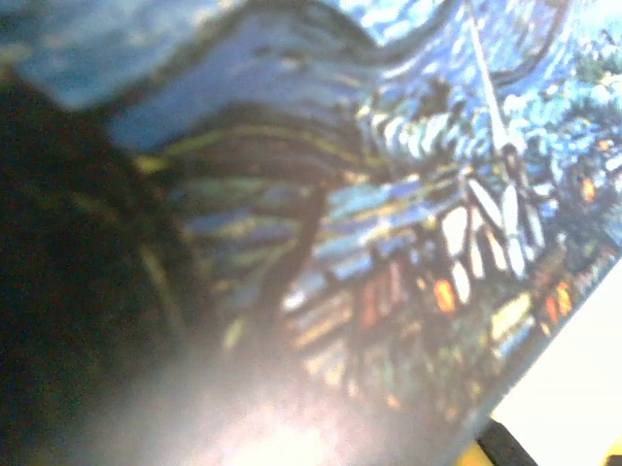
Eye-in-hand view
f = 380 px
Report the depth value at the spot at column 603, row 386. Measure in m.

I'd estimate 0.231 meters.

